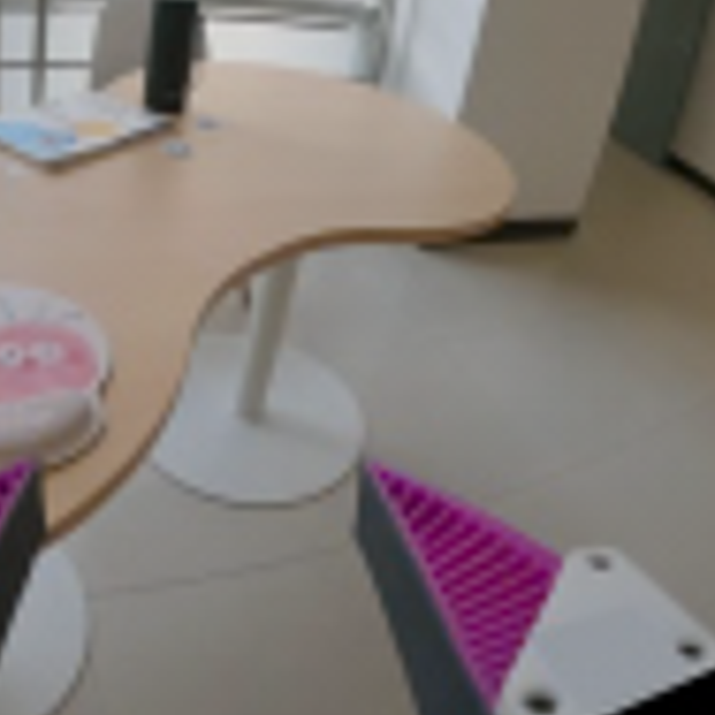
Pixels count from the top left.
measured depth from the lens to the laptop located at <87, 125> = 94.1 cm
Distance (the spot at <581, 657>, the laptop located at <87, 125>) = 104.9 cm
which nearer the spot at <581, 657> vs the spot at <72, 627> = The spot at <581, 657>
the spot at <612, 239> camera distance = 322.5 cm
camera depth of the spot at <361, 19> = 246.9 cm
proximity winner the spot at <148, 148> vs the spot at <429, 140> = The spot at <148, 148>
